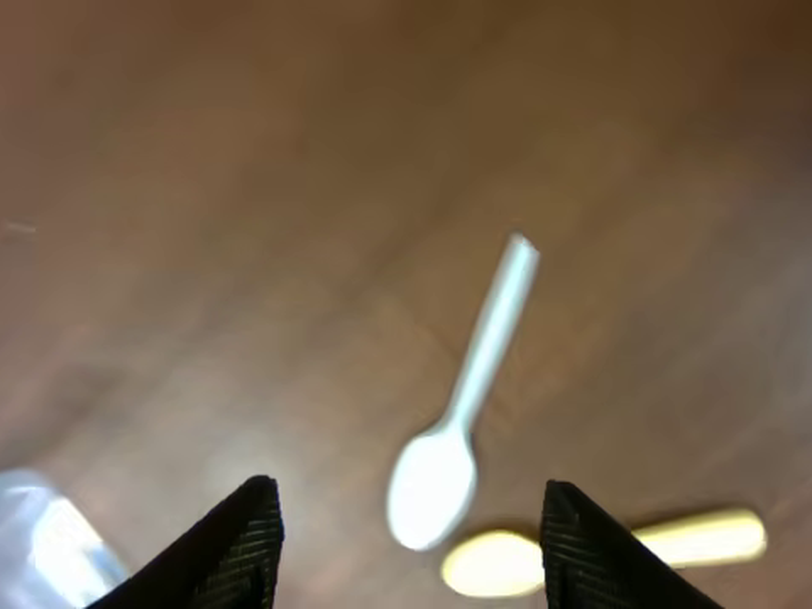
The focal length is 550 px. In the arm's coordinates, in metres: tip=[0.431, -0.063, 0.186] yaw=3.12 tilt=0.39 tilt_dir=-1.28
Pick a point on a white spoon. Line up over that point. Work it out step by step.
White spoon: pixel (435, 476)
Where the gripper would land: (458, 346)
Error right in the picture: about -0.013 m
Error up in the picture: about -0.069 m
Picture right, in the arm's axes = (cos(yaw), sin(yaw)) = (cos(3.12), sin(3.12)) = (-1.000, 0.022)
Picture up, in the arm's axes = (-sin(yaw), cos(yaw)) = (-0.022, -1.000)
Move = error right * picture right + error up * picture up = -0.013 * (-1.000, 0.022) + (-0.069) * (-0.022, -1.000) = (0.015, 0.069) m
Target = tip + move = (0.431, -0.063) + (0.015, 0.069) = (0.446, 0.006) m
Distance to move = sqrt(0.015^2 + 0.069^2) = 0.071 m
Lined up to begin with (within 0.02 m)? 0.071 >= 0.02, so no
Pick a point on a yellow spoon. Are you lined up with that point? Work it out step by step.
Yellow spoon: pixel (491, 569)
Where the gripper would land: (458, 346)
Error right in the picture: about 0.019 m
Error up in the picture: about -0.120 m
Picture right, in the arm's axes = (cos(yaw), sin(yaw)) = (cos(3.12), sin(3.12)) = (-1.000, 0.022)
Picture up, in the arm's axes = (-sin(yaw), cos(yaw)) = (-0.022, -1.000)
Move = error right * picture right + error up * picture up = 0.019 * (-1.000, 0.022) + (-0.120) * (-0.022, -1.000) = (-0.016, 0.120) m
Target = tip + move = (0.431, -0.063) + (-0.016, 0.120) = (0.415, 0.057) m
Distance to move = sqrt((-0.016)^2 + 0.120^2) = 0.121 m
Lined up (within 0.02 m)? 0.121 >= 0.02, so no
